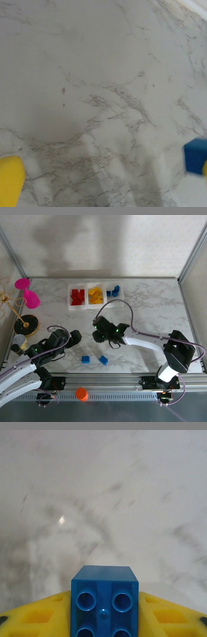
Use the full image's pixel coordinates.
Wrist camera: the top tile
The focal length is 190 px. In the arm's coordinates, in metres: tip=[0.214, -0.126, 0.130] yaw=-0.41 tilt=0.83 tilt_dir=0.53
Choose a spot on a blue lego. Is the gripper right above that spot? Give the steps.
Blue lego: at (204, 154)
Where the gripper would land: (55, 147)
Offset right in the picture ≈ 0.119 m
Offset up in the picture ≈ -0.003 m
Picture right, in the arm's axes = (cos(yaw), sin(yaw)) = (cos(-0.41), sin(-0.41)) = (0.917, -0.399)
Picture up, in the arm's axes = (-sin(yaw), cos(yaw)) = (0.399, 0.917)
Move = offset right * picture right + offset up * picture up = 0.119 * (0.917, -0.399) + (-0.003) * (0.399, 0.917) = (0.108, -0.050) m
Target = tip + move = (0.214, -0.126) + (0.108, -0.050) = (0.322, -0.176) m
Distance to move = sqrt(0.108^2 + (-0.050)^2) = 0.119 m
Lined up (within 0.02 m)? 0.119 >= 0.02, so no
